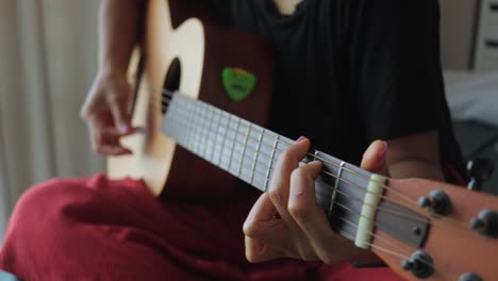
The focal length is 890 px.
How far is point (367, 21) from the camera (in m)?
0.707
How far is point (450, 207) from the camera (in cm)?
50.2
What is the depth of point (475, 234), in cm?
49.6
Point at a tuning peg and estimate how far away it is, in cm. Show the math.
Position in the image: (436, 202)
Edges: (418, 199), (450, 205)
Size in pixels = sqrt((450 - 418)**2 + (205 - 199)**2) = 33 px
Real size ~ 1.9 cm
Distance from the camera = focal length * real size / size in pixels = 890 * 1.9 / 33 = 51.2 cm
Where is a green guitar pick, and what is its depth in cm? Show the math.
Position in the image: (237, 83)
Edges: (225, 68), (248, 96)
Size in pixels = sqrt((248 - 225)**2 + (96 - 68)**2) = 36 px
Real size ~ 3.3 cm
Distance from the camera = focal length * real size / size in pixels = 890 * 3.3 / 36 = 81.6 cm
